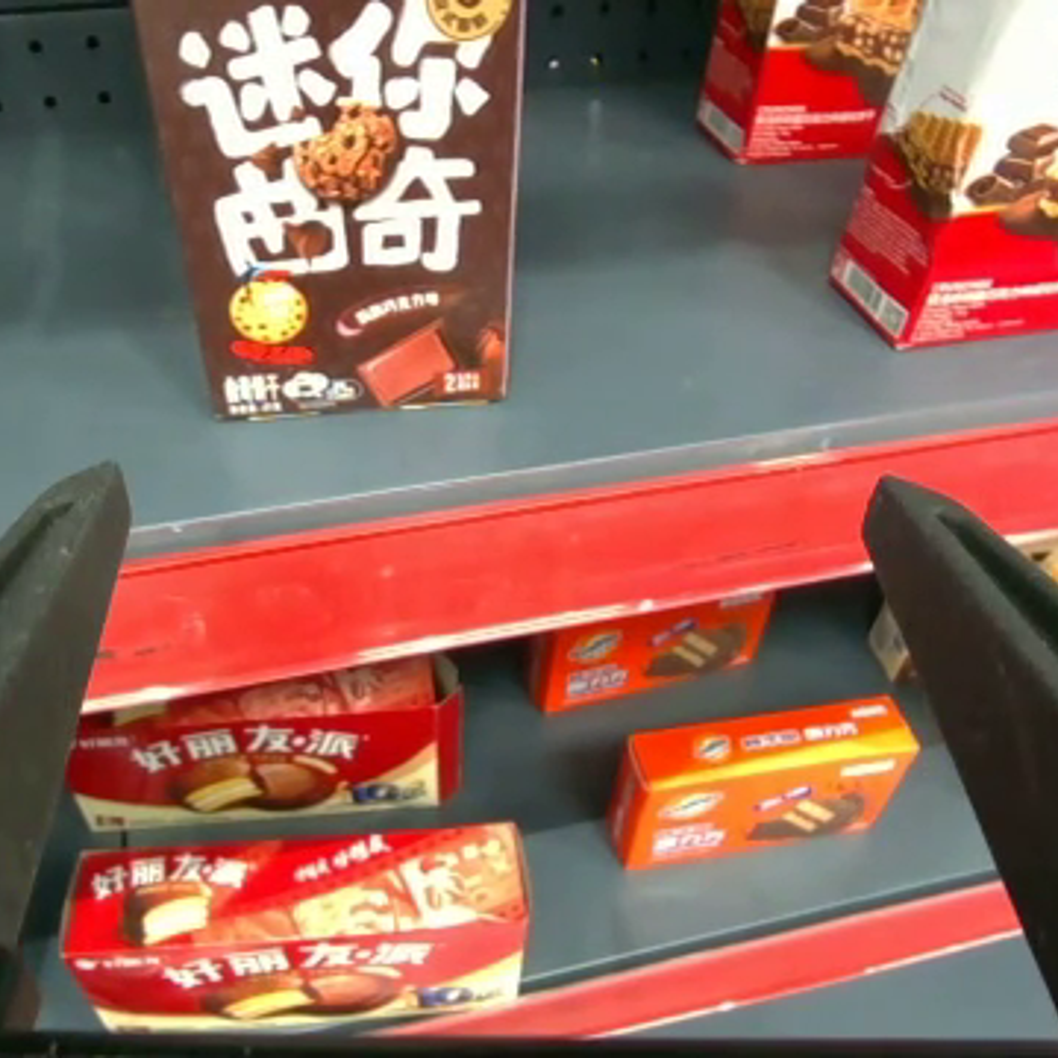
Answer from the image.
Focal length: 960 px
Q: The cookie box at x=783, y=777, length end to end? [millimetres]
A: 184 mm
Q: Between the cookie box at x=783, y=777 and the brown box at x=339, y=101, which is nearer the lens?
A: The brown box
